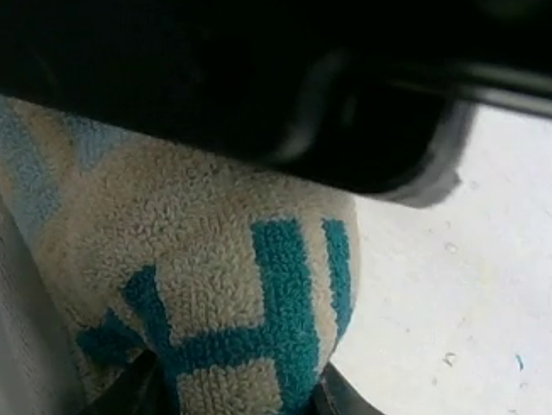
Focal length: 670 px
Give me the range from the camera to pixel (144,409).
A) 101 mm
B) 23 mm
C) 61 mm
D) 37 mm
A

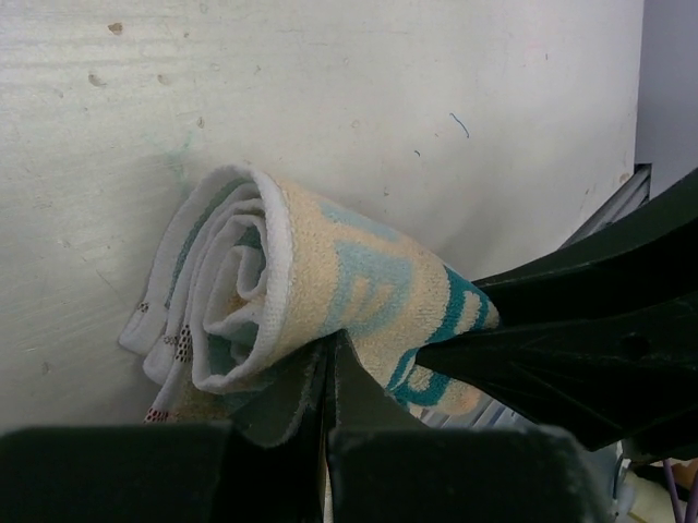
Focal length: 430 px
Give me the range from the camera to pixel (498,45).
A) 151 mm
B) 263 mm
B

